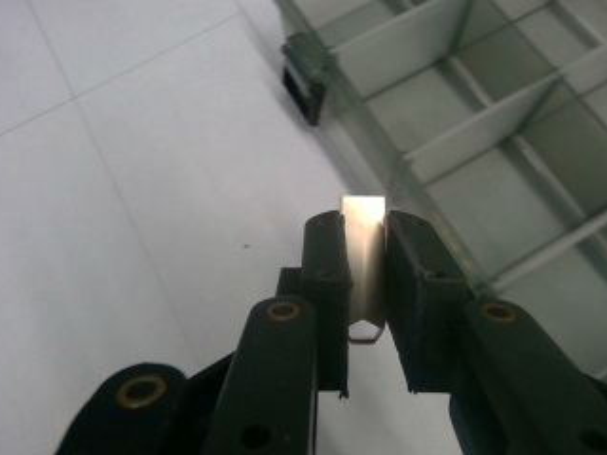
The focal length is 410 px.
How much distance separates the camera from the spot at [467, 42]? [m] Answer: 0.171
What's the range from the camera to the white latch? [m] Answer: can't see any white latch
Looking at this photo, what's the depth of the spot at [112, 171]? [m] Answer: 0.189
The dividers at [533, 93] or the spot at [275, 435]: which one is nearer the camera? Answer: spot at [275, 435]
